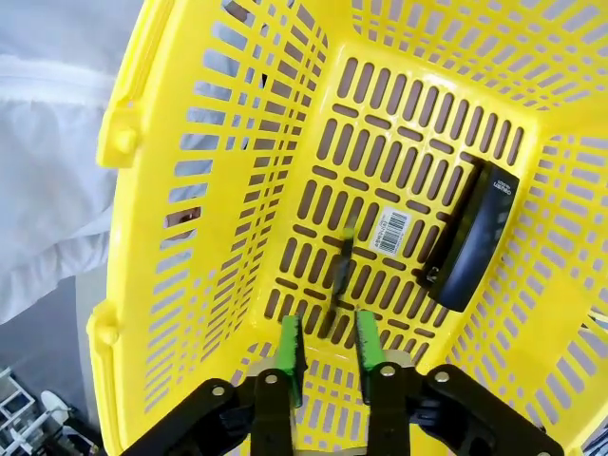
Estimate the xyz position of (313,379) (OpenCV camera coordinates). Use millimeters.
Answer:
(11, 134, 291)

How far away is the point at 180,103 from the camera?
0.12 m

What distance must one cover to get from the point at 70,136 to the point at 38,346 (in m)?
2.50

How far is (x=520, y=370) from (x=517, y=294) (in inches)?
2.33

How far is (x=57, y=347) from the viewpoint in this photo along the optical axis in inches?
69.52

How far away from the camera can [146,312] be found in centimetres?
15.3

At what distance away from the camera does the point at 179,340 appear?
19.8 cm

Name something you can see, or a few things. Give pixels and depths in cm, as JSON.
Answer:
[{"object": "black pen", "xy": [339, 270], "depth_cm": 29.5}, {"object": "barcode label", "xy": [388, 232], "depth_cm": 28.3}]

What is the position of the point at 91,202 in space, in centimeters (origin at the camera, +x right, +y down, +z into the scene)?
(-19.2, -2.6, 27.4)

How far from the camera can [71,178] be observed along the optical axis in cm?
24.0

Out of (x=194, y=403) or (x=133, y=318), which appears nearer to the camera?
(x=194, y=403)

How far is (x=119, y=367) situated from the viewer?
0.475 ft

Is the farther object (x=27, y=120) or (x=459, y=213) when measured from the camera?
(x=459, y=213)

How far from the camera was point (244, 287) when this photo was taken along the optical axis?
28.4 cm

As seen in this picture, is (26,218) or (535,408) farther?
(26,218)

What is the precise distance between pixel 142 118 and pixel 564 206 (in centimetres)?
25.3

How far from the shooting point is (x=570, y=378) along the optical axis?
138mm

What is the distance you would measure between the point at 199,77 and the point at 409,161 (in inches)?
7.56
